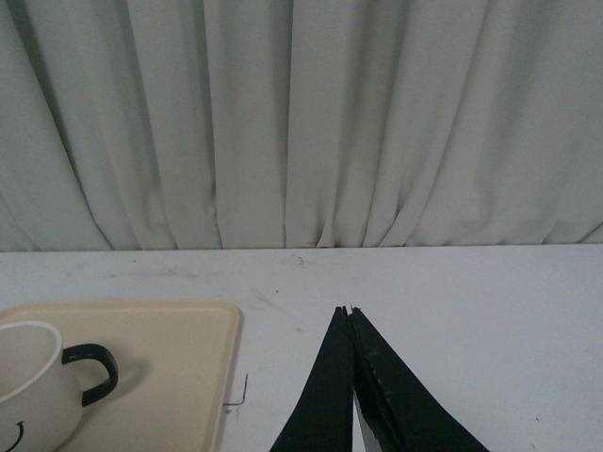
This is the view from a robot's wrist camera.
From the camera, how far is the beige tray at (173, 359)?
Approximately 41.6 centimetres.

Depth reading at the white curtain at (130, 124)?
Approximately 46.5 centimetres.

